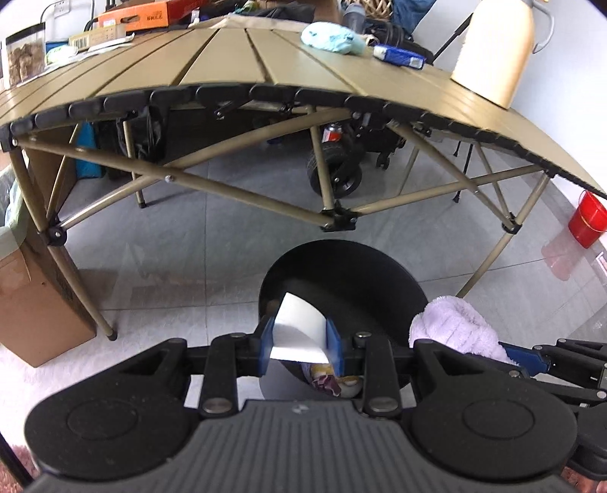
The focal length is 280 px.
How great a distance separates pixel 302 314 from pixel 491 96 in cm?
55.7

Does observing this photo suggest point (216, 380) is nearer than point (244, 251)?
Yes

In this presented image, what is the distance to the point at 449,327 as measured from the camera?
0.173 meters

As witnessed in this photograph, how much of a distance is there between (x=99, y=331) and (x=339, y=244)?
542 mm

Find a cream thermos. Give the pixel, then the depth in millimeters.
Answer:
(493, 49), 331 millimeters

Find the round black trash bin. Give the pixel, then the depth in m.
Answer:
(383, 277), 0.404 m

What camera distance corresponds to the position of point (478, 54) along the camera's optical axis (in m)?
0.361

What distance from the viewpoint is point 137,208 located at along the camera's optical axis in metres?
0.751

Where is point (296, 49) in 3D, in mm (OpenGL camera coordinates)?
(-6, 255, -287)

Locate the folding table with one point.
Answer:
[235,68]

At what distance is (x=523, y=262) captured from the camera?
2.947ft

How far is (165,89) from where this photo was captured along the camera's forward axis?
13.2 cm

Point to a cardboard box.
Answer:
(30, 303)

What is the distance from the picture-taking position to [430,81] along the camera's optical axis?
1.062ft

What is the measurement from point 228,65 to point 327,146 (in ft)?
2.254

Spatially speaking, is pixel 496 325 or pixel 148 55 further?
pixel 496 325

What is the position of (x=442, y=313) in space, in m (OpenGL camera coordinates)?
(0.101, -0.042, -0.182)

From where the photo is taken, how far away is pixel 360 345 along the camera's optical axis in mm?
100

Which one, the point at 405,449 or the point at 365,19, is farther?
the point at 365,19

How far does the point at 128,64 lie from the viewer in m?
0.188

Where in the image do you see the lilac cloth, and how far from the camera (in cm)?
[455,330], 16.8 cm

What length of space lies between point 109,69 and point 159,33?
16.64 inches

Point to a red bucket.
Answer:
(588,224)
